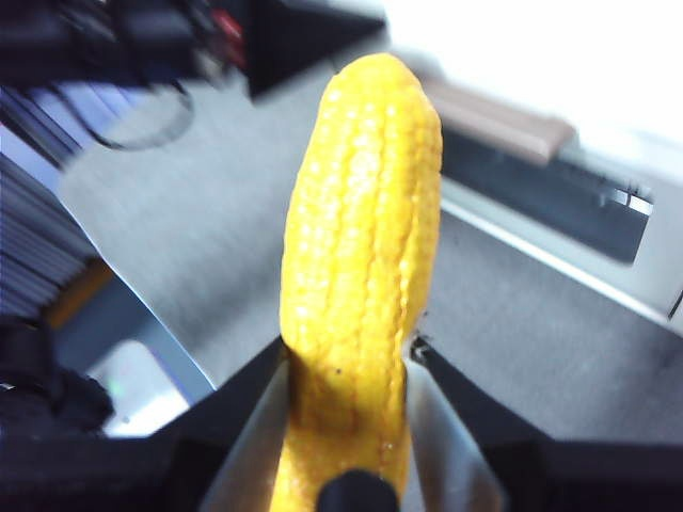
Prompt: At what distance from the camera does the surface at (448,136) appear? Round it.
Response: Roughly 36 cm.

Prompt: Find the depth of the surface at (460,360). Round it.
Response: Roughly 41 cm.

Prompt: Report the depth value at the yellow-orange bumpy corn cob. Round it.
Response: Roughly 11 cm.

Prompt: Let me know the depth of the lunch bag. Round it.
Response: I'd need a view that shows the lunch bag, and this one doesn't.

